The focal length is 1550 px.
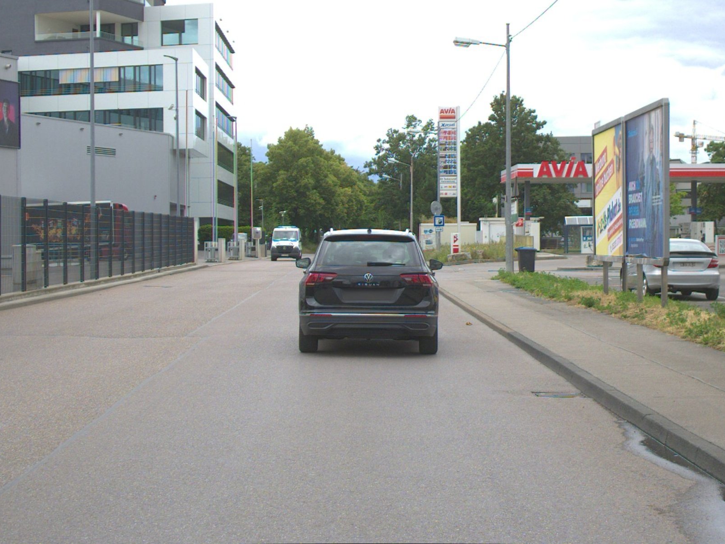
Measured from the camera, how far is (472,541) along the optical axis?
7.78m

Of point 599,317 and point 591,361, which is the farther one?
point 599,317

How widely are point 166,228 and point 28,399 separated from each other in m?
42.8

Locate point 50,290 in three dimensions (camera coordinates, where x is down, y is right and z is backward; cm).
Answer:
(42, -711, -3536)

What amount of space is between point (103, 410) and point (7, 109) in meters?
57.6

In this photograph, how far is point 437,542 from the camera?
25.8ft

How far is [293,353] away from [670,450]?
8.91m

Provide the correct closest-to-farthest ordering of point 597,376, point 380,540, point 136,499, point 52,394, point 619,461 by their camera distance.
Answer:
point 380,540 → point 136,499 → point 619,461 → point 52,394 → point 597,376

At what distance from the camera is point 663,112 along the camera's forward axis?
88.9 ft

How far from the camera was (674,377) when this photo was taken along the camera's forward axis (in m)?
15.8

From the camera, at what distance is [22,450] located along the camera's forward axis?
10.9 metres

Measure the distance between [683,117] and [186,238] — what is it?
39.7 metres

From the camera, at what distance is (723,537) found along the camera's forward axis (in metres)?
8.15

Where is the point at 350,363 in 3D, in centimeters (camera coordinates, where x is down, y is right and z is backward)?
(109, -15, -1856)

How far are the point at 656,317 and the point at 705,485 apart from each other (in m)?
15.3

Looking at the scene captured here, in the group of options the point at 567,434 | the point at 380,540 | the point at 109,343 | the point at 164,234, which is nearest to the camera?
the point at 380,540

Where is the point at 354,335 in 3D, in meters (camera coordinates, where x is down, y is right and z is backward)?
(0.78, -0.10, -19.05)

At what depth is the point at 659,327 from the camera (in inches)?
924

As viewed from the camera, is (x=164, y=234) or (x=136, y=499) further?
(x=164, y=234)

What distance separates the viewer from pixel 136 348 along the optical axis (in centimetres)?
2075

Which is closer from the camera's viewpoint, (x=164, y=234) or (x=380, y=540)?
(x=380, y=540)

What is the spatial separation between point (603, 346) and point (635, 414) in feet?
22.7

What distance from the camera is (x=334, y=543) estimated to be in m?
7.80
